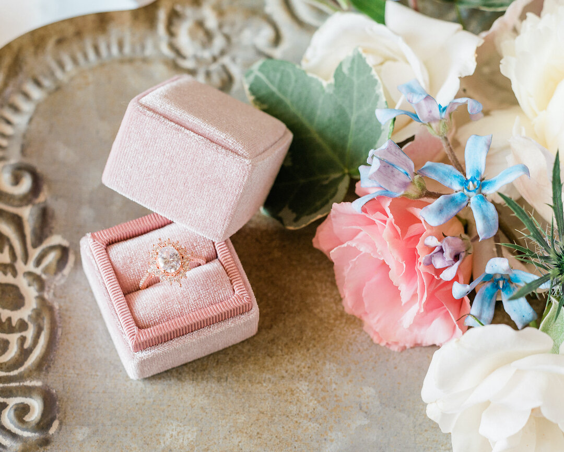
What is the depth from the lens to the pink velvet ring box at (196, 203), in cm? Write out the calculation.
Edge pixels: (190, 77), (137, 378)
Actual span across the line of sight ~ 10.8 cm
Span in the image = sqrt((190 - 137)**2 + (378 - 77)**2) = 306 px
Focal length ~ 950 px
Depth = focal length * actual span / span in the image = 950 * 10.8 / 306 = 33.5 cm
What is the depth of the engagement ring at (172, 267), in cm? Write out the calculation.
Edge pixels: (148, 262), (206, 262)
Actual span across the line of sight ~ 2.1 cm
Span in the image = 206 - 148 = 58 px
Depth = focal length * actual span / span in the image = 950 * 2.1 / 58 = 34.4 cm
